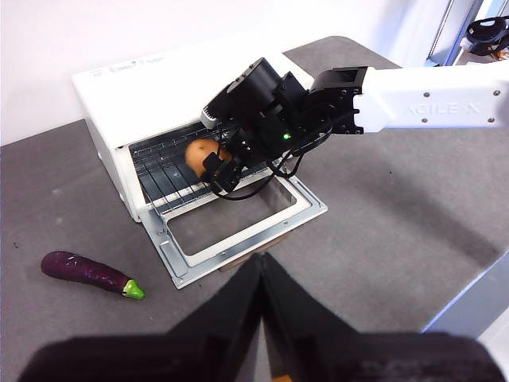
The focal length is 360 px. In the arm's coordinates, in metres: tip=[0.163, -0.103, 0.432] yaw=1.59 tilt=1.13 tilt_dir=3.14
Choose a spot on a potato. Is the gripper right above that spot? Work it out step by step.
Potato: pixel (201, 150)
Going straight down, the gripper lands: below the image
Offset right in the image ≈ -0.079 m
Offset up in the image ≈ 0.357 m
Image right, in the arm's axes = (cos(yaw), sin(yaw)) = (cos(1.59), sin(1.59)) = (-0.019, 1.000)
Image up, in the arm's axes = (-sin(yaw), cos(yaw)) = (-1.000, -0.019)
Move = offset right × image right + offset up × image up = -0.079 × (-0.019, 1.000) + 0.357 × (-1.000, -0.019) = (-0.355, -0.086) m
Target = tip + move = (0.163, -0.103) + (-0.355, -0.086) = (-0.192, -0.189) m
Distance to move = √((-0.355)² + (-0.086)²) = 0.365 m
Lined up (within 0.02 m)? 0.365 ≥ 0.02, so no
